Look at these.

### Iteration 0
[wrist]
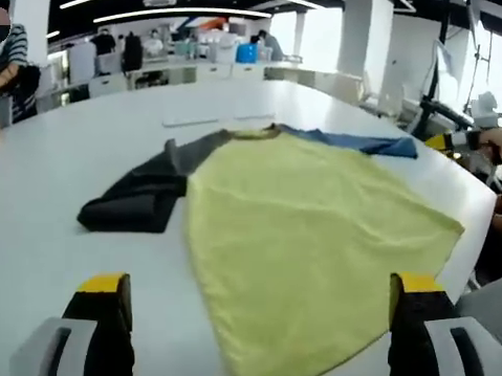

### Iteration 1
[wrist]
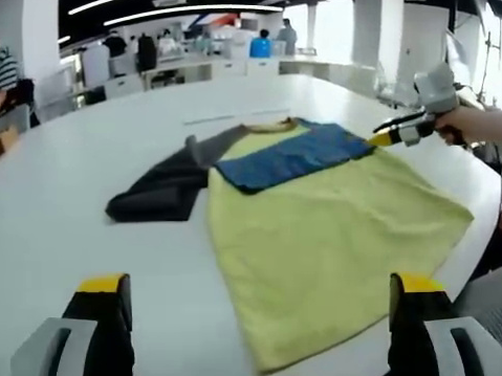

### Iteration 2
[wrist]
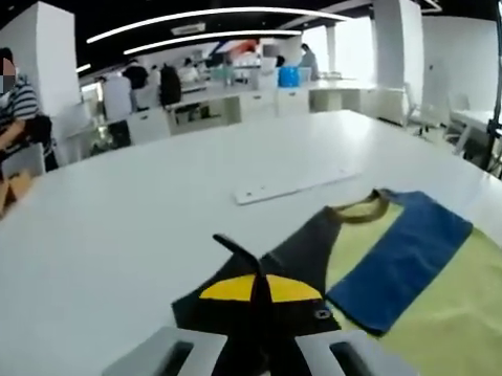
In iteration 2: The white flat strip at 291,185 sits 453 mm from the camera.
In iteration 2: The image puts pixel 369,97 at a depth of 2464 mm.
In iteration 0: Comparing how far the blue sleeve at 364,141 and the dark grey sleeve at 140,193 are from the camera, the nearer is the dark grey sleeve.
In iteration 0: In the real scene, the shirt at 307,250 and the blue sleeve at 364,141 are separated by 358 mm, point to point.
